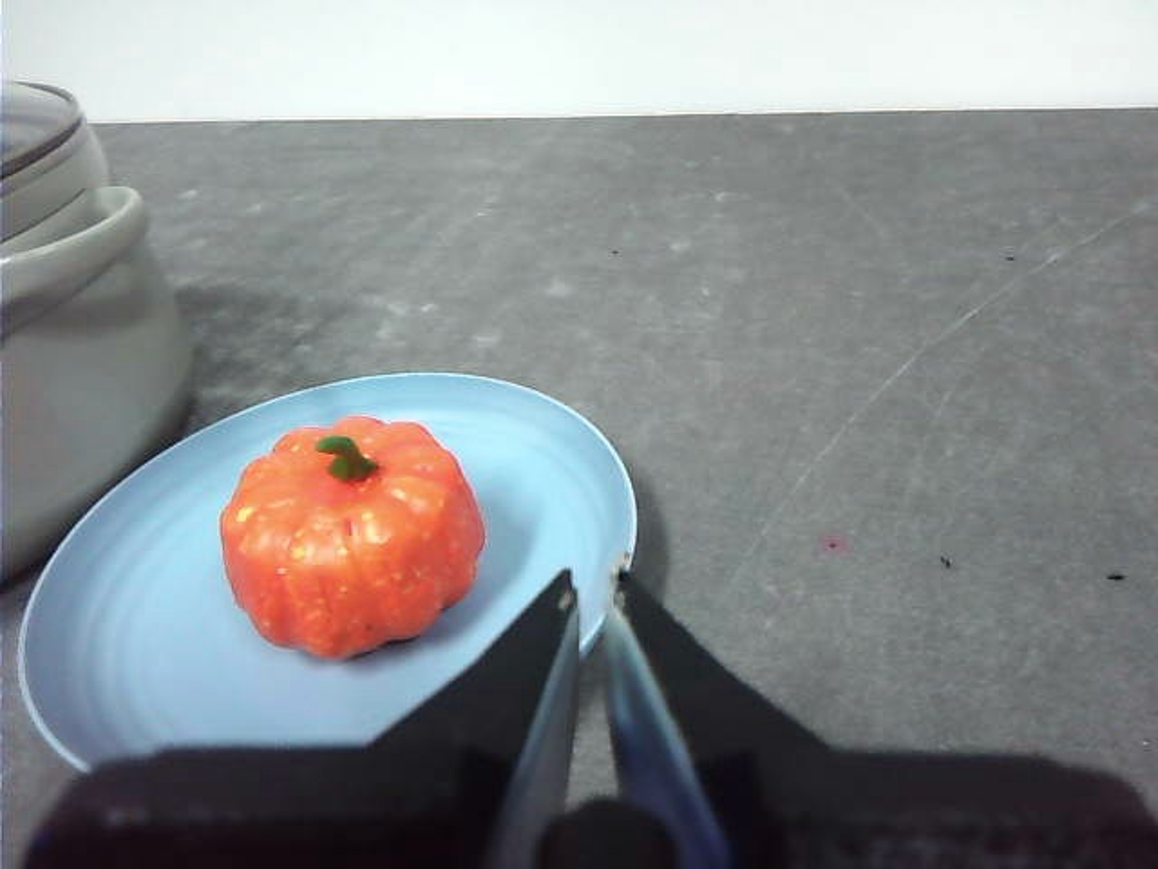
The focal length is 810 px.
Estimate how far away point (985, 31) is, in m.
0.644
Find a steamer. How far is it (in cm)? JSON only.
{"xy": [75, 344], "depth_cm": 28.2}
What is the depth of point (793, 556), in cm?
28.9
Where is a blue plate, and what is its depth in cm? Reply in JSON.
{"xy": [125, 596], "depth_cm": 28.6}
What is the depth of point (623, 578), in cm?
13.7
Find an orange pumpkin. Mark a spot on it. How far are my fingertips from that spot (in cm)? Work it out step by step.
Where the fingertips would meet: pixel (592, 589), depth ≈ 13.4 cm
Orange pumpkin: pixel (351, 534), depth ≈ 23.6 cm
Forward = object depth - fingertip depth = 23.6 - 13.4 = 10.2 cm
Right of the fingertips ≈ -7.0 cm
Down from the fingertips ≈ 0.4 cm
Total distance = sqrt(forward^2 + right^2 + down^2) = sqrt(10.2^2 + (-7.0)^2 + 0.4^2) = 12.4 cm
